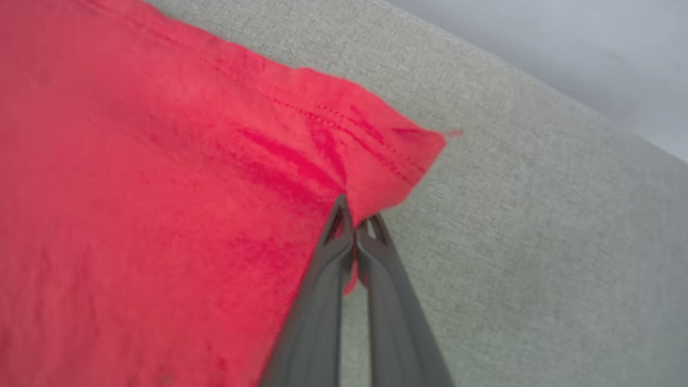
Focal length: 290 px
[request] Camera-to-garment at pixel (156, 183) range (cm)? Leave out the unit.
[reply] 14.3
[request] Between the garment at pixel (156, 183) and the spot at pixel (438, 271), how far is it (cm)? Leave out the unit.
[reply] 15.4
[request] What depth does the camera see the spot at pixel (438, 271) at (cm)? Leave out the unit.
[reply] 15.6
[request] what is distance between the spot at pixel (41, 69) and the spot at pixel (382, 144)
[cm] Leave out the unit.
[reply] 19.2
